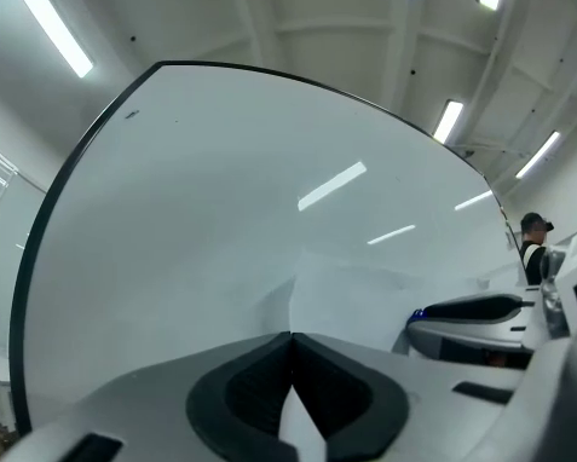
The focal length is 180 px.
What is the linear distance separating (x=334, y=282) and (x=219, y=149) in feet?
0.57

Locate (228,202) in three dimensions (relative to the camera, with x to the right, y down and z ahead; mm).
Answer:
(-52, -25, 153)

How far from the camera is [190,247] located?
12.7 cm

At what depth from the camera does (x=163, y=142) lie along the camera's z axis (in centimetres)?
16.7

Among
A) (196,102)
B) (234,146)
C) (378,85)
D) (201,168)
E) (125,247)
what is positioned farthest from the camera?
(378,85)

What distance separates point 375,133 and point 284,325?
357 mm

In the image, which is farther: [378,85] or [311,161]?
[378,85]

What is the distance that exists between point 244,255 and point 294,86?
354mm

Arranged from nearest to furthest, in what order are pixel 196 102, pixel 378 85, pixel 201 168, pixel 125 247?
1. pixel 125 247
2. pixel 201 168
3. pixel 196 102
4. pixel 378 85

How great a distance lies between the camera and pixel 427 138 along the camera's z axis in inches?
17.15

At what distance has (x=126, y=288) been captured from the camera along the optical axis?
3.96 inches

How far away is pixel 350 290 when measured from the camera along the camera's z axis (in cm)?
14.5

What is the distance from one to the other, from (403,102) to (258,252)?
3241 millimetres

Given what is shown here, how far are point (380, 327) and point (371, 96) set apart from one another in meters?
3.17

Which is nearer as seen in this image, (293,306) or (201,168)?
(293,306)

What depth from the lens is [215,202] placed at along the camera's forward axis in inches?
5.91

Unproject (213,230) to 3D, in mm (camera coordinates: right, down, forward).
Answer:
(-59, -1, 138)

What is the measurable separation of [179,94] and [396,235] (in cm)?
35.0

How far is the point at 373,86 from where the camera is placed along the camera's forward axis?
6.890 ft

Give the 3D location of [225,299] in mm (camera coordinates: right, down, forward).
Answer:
(-44, 47, 118)

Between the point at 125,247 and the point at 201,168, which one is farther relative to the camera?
the point at 201,168

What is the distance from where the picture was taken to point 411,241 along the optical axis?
0.20 m

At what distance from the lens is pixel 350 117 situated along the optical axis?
306 mm
